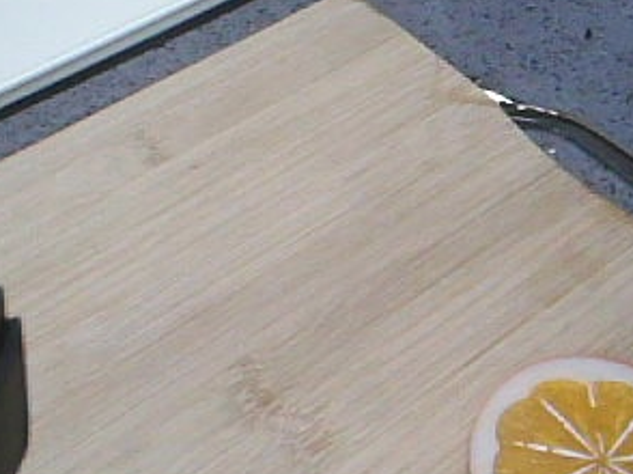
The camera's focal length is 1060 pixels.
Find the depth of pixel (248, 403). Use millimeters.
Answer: 272 millimeters.
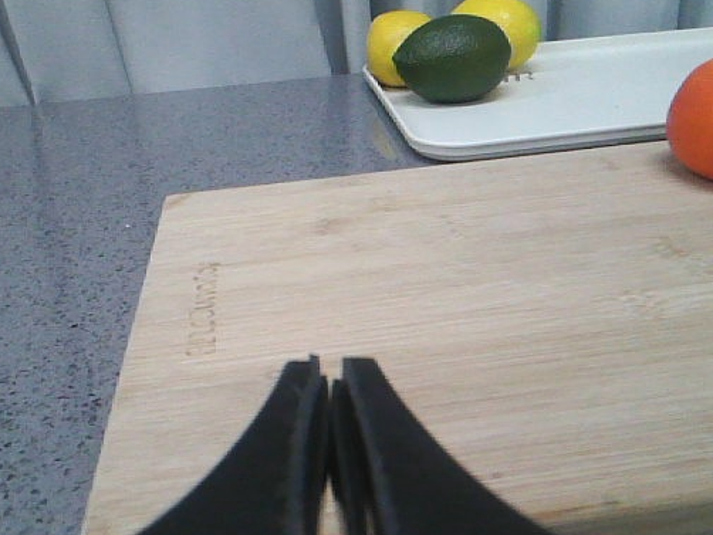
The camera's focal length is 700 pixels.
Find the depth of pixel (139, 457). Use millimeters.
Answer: 189 millimeters.
